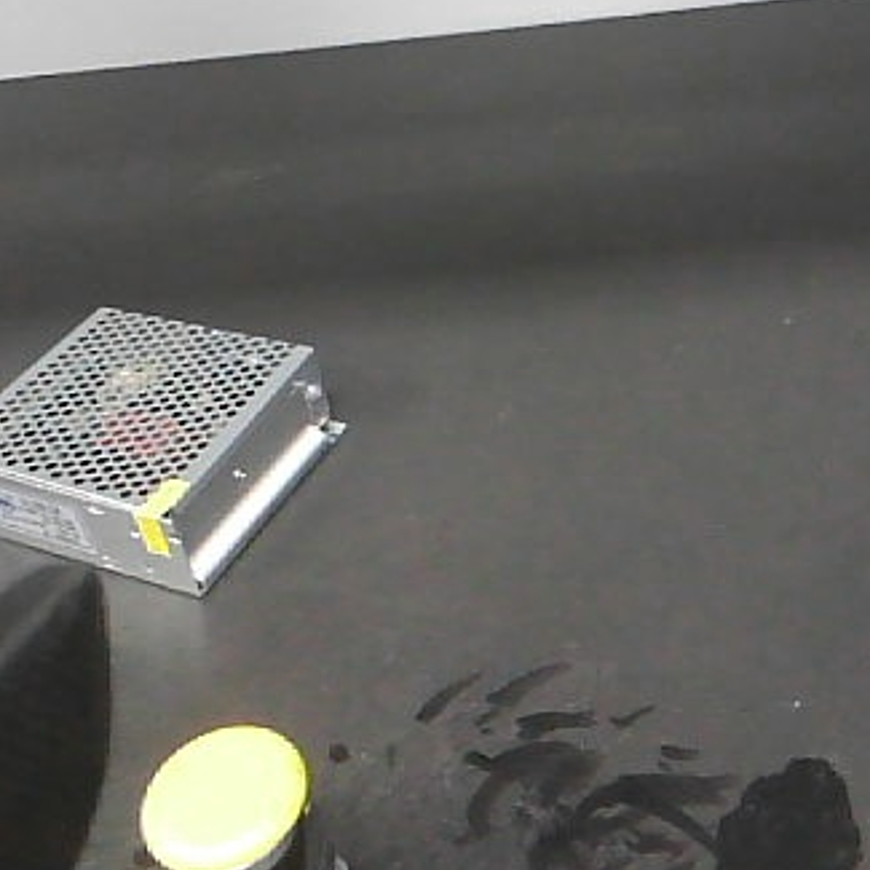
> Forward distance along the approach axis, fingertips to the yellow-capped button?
approximately 151 millimetres
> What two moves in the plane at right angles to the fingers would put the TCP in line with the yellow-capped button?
left 75 millimetres, down 145 millimetres
